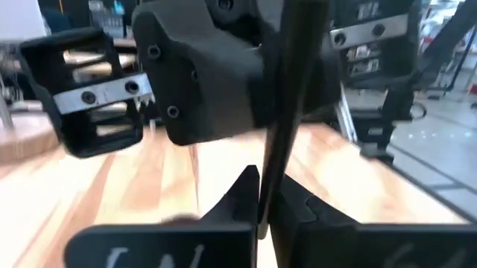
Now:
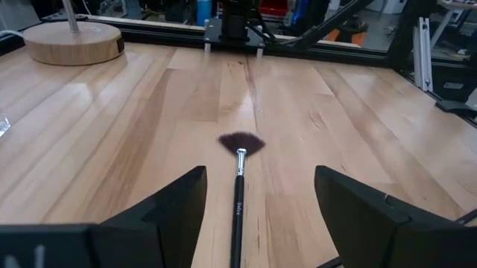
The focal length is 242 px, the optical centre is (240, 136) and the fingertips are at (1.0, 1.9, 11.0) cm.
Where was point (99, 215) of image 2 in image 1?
out of view
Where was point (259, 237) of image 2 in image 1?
out of view
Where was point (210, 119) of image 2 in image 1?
[150, 205]
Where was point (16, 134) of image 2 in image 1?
out of view
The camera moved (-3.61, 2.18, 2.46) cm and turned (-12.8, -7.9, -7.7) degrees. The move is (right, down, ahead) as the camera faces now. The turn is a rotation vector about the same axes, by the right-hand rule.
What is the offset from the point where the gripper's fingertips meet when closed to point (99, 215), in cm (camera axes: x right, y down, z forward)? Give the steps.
In image 1: out of view, so can't triangulate
Depth ≈ 17.5 cm
Right of the camera = (x − centre x) × depth ÷ focal length = (99 − 240) × 17.5 ÷ 242 = -10.2 cm
Down from the camera = (y − centre y) × depth ÷ focal length = (215 − 136) × 17.5 ÷ 242 = 5.7 cm
Offset = (right, down, depth) − fingertips = (-10.2, 5.7, 17.5) − (1.0, 1.9, 11.0) = (-11.2, 3.8, 6.5) cm
Between the fingers? no
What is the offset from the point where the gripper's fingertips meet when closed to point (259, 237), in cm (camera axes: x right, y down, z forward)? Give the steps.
In image 1: out of view, so can't triangulate
Depth ≈ 17.6 cm
Right of the camera = (x − centre x) × depth ÷ focal length = (259 − 240) × 17.6 ÷ 242 = 1.4 cm
Down from the camera = (y − centre y) × depth ÷ focal length = (237 − 136) × 17.6 ÷ 242 = 7.3 cm
Offset = (right, down, depth) − fingertips = (1.4, 7.3, 17.6) − (1.0, 1.9, 11.0) = (0.4, 5.4, 6.6) cm
Between the fingers? no
